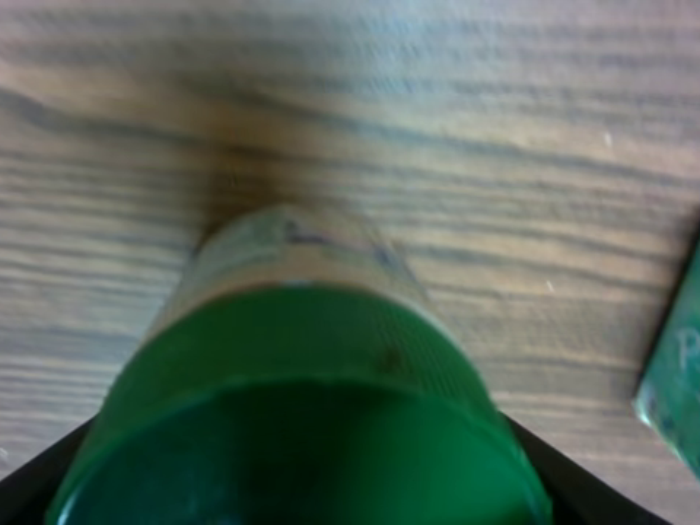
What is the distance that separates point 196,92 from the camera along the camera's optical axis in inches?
4.57

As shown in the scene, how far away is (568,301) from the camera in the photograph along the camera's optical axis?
0.148 m

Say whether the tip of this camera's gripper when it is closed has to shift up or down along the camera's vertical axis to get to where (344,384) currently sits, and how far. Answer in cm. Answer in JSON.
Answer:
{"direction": "up", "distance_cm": 1.9}

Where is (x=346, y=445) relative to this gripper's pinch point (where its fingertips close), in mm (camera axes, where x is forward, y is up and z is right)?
(-33, 11, 6)

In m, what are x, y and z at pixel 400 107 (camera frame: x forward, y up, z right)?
(0.123, 0.040, 0.013)

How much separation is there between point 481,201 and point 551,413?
78 millimetres

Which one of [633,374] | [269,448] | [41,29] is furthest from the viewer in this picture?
[633,374]

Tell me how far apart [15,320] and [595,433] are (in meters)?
0.188

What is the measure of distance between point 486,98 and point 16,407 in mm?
164

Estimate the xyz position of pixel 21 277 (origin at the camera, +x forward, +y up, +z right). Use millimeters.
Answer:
(125, -4, -92)

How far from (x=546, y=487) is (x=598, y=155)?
9.8 centimetres

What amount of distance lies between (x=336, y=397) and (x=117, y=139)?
0.094m

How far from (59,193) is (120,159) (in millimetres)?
19

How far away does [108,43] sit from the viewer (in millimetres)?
110

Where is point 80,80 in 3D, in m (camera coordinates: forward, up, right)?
(0.112, 0.045, -0.066)

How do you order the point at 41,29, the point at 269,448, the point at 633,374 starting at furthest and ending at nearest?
the point at 633,374 → the point at 41,29 → the point at 269,448

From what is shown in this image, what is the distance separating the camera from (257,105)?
11.9 centimetres

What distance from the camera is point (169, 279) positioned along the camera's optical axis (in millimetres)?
131

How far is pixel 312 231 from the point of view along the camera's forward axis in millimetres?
115

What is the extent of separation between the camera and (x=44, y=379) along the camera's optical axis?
0.136 meters

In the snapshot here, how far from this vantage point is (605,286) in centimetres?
14.8

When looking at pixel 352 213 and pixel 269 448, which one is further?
pixel 352 213

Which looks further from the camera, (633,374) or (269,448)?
(633,374)

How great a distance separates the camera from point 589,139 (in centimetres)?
13.2

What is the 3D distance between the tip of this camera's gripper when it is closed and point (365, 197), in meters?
0.064

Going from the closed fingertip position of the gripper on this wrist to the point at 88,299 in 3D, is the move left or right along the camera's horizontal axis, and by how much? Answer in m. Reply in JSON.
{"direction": "left", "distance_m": 0.068}
